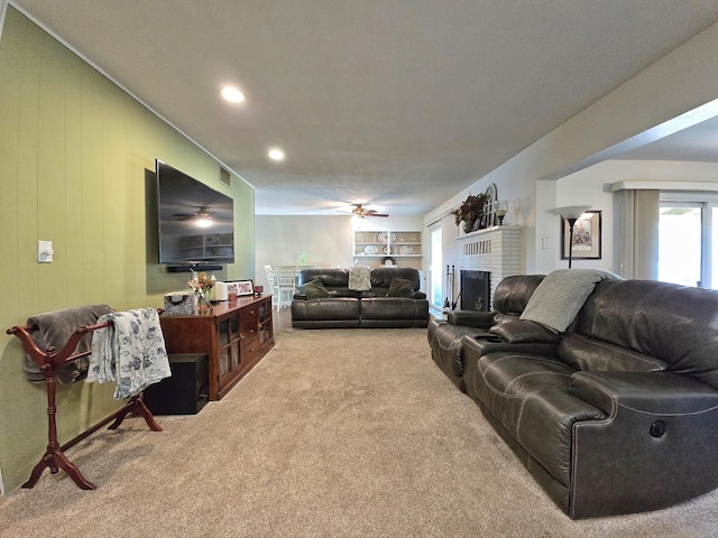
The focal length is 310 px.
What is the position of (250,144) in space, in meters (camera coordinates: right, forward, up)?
(-1.20, 3.48, 1.39)

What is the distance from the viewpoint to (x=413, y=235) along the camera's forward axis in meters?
9.23

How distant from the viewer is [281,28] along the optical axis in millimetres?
1745

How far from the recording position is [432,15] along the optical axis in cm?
166

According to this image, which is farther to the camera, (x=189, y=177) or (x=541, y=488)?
(x=189, y=177)

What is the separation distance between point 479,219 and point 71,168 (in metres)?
4.70

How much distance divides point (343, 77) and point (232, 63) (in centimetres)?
74

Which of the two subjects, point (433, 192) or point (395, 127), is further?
point (433, 192)

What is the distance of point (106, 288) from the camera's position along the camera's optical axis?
2.16 metres

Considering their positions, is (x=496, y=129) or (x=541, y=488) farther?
(x=496, y=129)

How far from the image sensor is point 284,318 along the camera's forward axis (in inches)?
245

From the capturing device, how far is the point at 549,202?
358 centimetres

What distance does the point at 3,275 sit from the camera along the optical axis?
151 cm

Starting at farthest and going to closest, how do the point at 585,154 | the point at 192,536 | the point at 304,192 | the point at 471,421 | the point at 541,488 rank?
the point at 304,192 > the point at 585,154 > the point at 471,421 > the point at 541,488 > the point at 192,536

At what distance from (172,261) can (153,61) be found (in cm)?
149

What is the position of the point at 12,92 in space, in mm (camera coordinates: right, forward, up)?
(-1729, 1562, 883)

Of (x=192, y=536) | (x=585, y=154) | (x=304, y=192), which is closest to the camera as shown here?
(x=192, y=536)

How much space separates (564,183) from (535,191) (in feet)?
3.18

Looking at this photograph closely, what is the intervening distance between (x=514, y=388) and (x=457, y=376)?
976mm

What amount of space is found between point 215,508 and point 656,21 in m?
3.31

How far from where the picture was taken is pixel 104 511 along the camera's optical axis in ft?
4.46

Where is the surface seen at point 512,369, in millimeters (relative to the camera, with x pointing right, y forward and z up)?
(906, 1850, -594)

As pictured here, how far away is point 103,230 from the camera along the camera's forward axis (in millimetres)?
2145
